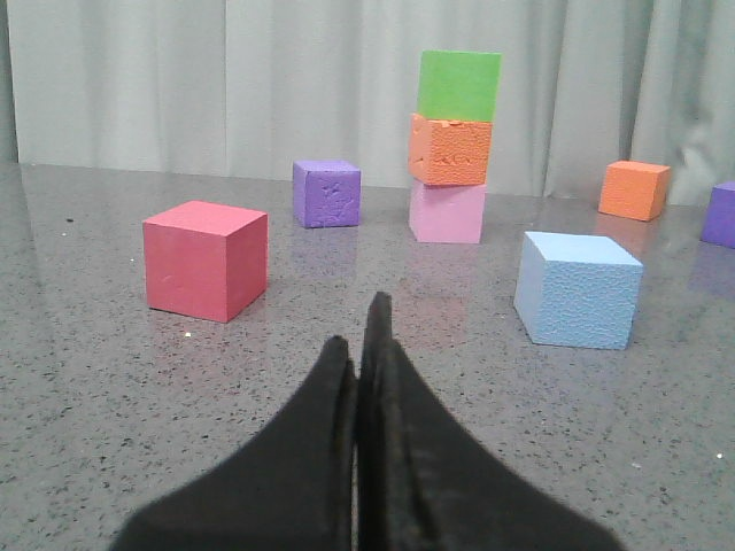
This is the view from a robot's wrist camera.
the point at 223,339/the point at 232,100 farther from lens ... point at 232,100
3D dist the three-high tower at 451,149 to the point at 249,445 (inches) ... 18.5
